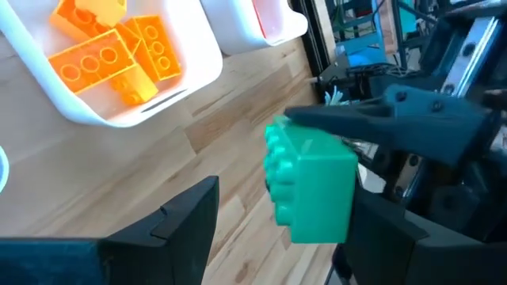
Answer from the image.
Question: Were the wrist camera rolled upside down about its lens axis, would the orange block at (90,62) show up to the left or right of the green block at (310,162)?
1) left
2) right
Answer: 2

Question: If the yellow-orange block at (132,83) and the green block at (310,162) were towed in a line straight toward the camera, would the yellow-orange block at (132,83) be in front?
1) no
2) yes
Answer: 1

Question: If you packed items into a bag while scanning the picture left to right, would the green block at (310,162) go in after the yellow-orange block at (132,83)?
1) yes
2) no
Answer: 1

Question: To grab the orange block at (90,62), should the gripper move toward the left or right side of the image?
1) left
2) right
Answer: 1

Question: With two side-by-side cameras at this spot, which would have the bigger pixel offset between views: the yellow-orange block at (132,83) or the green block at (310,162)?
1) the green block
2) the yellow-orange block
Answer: 1

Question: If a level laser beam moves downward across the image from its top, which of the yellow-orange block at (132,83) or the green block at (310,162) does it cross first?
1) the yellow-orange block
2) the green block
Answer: 1

